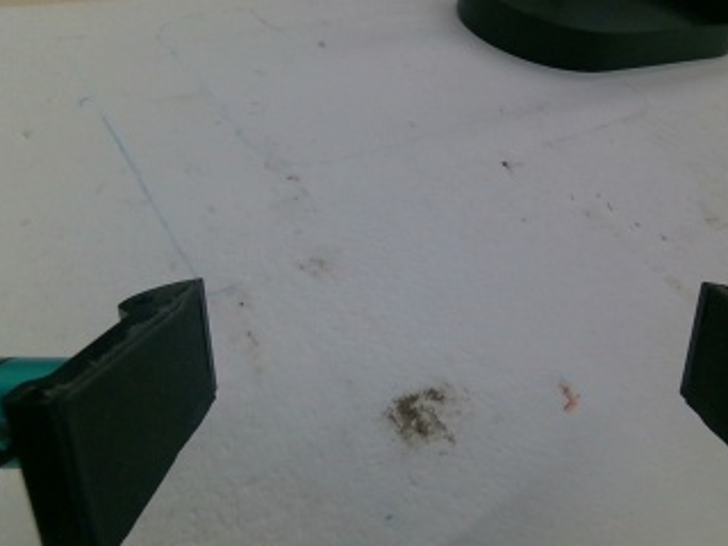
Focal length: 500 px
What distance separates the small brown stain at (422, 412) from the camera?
16.4 centimeters from the camera.
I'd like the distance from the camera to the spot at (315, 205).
Close to 22.4 centimeters.
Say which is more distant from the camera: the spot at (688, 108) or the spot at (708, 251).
The spot at (688, 108), by depth.
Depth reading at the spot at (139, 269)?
The depth is 19.1 centimeters.
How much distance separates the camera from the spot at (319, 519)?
It's 13.9 centimeters away.
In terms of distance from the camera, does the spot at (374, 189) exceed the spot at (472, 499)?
Yes
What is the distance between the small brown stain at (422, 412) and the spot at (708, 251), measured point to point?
Looks like 18.1 centimeters.
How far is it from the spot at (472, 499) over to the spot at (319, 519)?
Roughly 4.6 centimeters.
